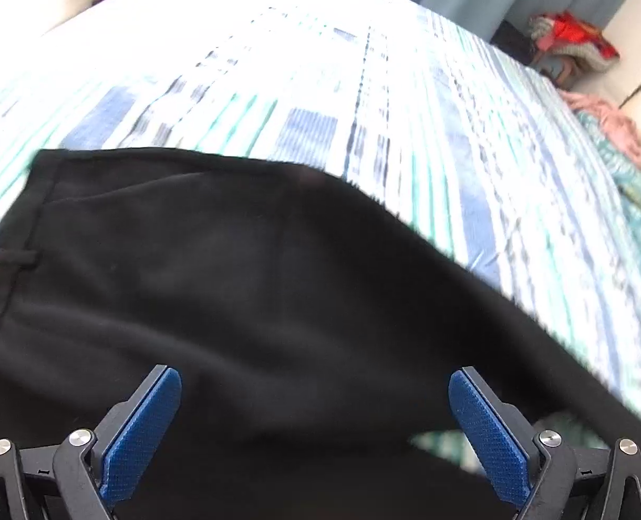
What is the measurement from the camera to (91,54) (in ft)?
0.91

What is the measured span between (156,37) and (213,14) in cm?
13.7

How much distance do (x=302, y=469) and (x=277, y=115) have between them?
0.29 m

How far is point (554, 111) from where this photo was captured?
2.870ft

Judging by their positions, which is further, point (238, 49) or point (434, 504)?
point (238, 49)

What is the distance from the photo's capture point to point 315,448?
148 mm

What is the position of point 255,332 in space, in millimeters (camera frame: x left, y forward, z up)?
(34, 166, -38)

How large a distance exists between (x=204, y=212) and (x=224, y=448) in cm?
14.3

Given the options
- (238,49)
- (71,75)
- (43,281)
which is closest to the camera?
(43,281)

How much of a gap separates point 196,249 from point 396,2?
1218mm

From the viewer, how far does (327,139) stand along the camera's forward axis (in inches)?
11.63

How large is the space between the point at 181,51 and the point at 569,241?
24.54 inches

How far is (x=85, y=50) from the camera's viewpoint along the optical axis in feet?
0.92

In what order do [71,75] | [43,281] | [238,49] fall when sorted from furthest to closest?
[238,49]
[71,75]
[43,281]

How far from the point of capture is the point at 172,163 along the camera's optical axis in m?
0.22

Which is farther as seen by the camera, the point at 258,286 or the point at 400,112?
the point at 400,112

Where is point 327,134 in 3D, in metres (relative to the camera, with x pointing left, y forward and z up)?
(-0.007, 0.300, 0.123)

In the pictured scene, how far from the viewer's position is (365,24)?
576 mm

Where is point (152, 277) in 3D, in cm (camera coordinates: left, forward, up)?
(9.4, 16.4, -0.9)

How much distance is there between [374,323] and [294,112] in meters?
0.23

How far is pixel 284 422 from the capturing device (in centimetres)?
14.5

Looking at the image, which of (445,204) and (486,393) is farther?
(445,204)

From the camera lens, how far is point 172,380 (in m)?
0.10
